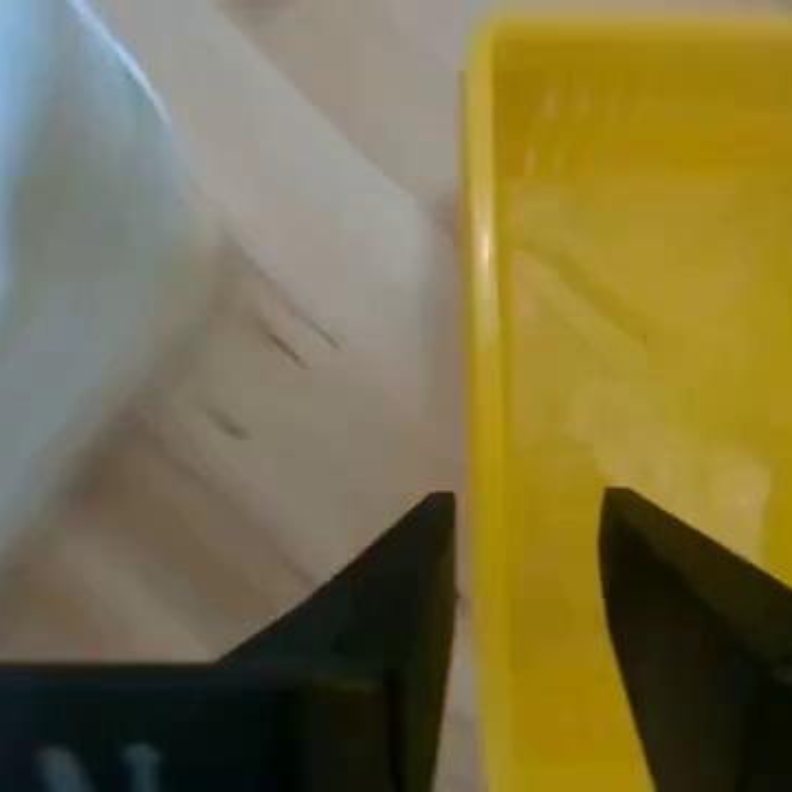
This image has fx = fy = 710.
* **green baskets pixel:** not in this picture
